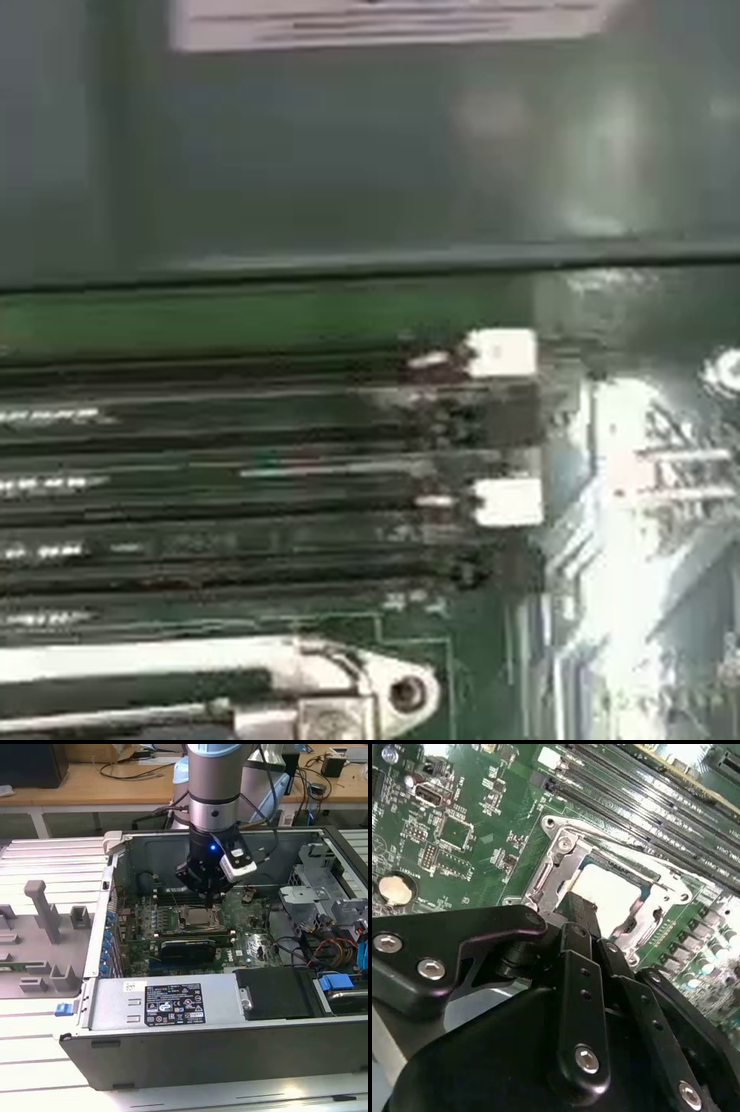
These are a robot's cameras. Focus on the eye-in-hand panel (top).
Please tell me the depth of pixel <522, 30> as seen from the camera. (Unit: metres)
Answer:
0.10 metres
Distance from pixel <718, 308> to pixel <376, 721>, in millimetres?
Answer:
82 millimetres
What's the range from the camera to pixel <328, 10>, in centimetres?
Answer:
9 centimetres
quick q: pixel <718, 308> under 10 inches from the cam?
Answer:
Yep
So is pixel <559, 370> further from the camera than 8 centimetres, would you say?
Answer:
Yep
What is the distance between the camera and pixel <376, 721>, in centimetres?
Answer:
19 centimetres
